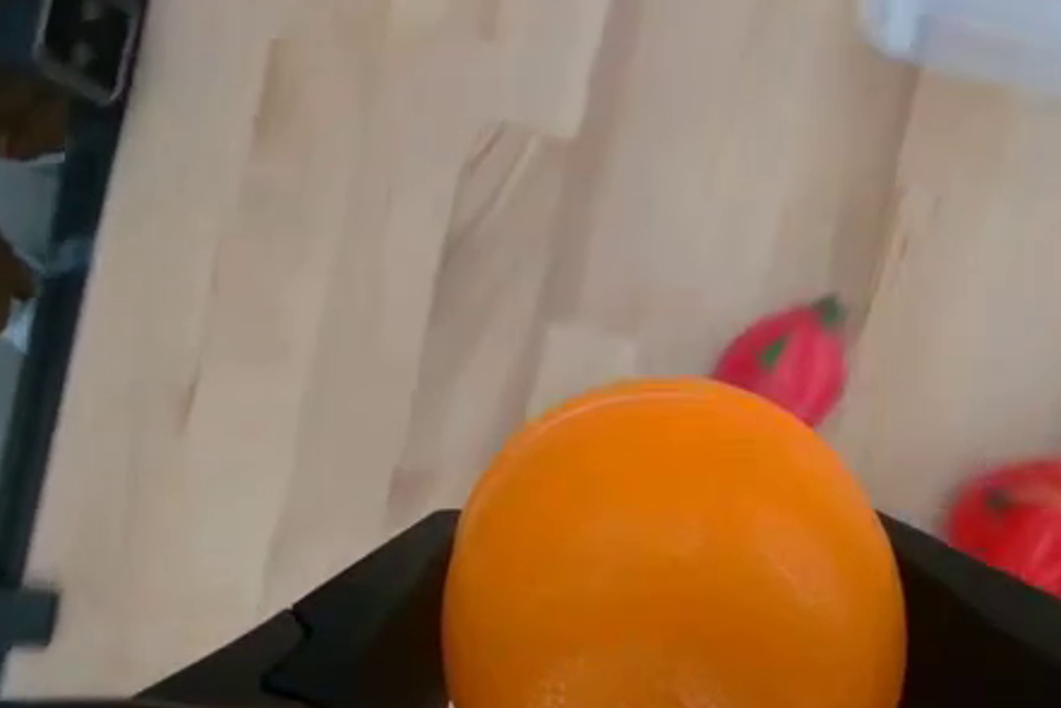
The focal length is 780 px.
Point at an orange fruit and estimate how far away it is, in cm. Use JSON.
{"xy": [675, 627], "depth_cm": 7.3}
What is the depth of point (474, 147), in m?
0.34
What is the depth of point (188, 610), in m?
0.34
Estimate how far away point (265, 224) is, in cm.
33.6
